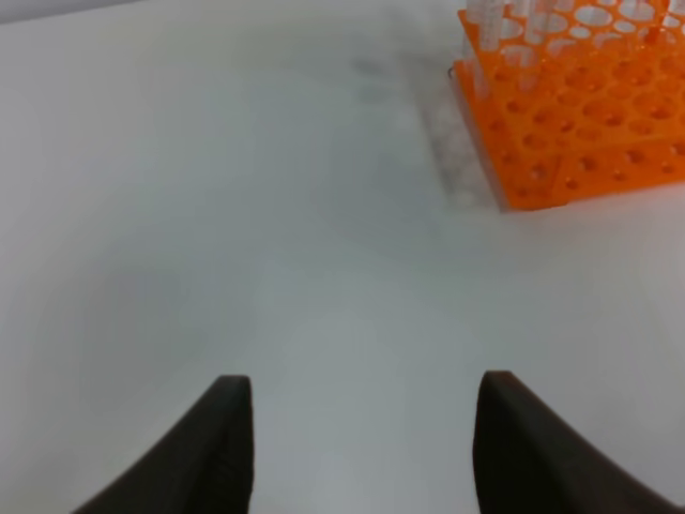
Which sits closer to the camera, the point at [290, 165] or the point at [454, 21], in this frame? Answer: the point at [290, 165]
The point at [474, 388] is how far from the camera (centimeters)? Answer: 36.1 centimetres
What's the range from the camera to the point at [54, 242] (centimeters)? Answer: 44.0 centimetres
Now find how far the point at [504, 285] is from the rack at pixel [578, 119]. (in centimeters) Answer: 12.6 centimetres
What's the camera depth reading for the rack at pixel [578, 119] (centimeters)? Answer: 43.5 centimetres
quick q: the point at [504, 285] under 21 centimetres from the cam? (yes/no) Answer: no
